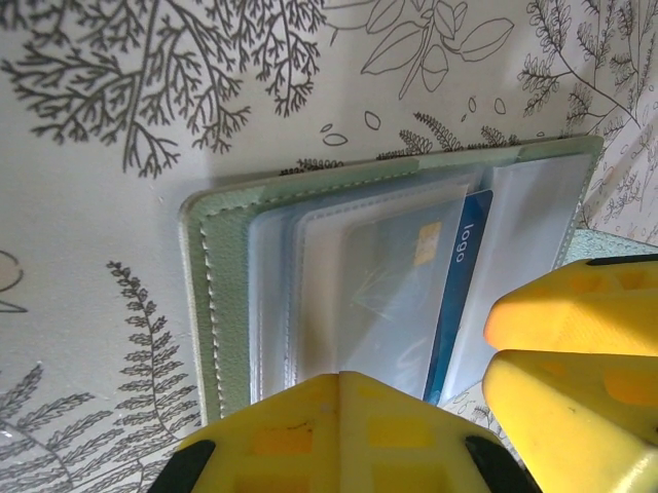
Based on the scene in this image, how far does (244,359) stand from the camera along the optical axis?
3.54 inches

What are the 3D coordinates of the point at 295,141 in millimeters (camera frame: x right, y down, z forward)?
(-7, -21, 78)

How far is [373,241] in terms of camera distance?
0.091 metres

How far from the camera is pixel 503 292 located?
151 mm

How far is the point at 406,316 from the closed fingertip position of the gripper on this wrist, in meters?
0.029

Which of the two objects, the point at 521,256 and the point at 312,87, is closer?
the point at 312,87

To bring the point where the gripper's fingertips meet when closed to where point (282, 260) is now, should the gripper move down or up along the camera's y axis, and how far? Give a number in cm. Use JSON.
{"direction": "up", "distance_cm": 3.2}

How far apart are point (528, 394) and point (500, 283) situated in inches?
2.46

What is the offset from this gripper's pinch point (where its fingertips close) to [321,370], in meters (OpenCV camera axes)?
(-0.005, -0.005, 0.003)

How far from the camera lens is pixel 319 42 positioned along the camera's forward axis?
7.2 centimetres

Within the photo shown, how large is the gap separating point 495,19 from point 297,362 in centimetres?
9.5

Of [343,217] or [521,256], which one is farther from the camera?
[521,256]

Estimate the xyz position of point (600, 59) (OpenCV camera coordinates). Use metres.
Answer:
(0.092, -0.064, 0.135)

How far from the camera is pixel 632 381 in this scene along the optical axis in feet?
0.266

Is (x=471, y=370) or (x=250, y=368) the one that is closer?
(x=250, y=368)

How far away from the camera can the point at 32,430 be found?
7.0cm

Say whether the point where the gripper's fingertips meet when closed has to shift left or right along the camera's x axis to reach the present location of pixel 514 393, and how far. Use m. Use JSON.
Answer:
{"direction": "right", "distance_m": 0.041}

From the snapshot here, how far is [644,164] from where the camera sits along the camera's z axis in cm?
20.7

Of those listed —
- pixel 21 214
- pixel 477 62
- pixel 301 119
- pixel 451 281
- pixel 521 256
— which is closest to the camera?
pixel 21 214

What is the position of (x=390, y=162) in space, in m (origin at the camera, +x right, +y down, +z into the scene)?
(0.013, -0.020, 0.094)

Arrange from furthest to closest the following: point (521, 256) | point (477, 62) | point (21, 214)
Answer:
point (521, 256) > point (477, 62) > point (21, 214)

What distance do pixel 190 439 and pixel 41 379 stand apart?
27 millimetres

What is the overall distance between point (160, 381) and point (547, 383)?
0.269ft

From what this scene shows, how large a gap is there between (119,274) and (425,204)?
2.69 inches

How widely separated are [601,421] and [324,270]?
0.198 feet

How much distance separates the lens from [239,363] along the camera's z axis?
89mm

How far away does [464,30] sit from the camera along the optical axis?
0.302 ft
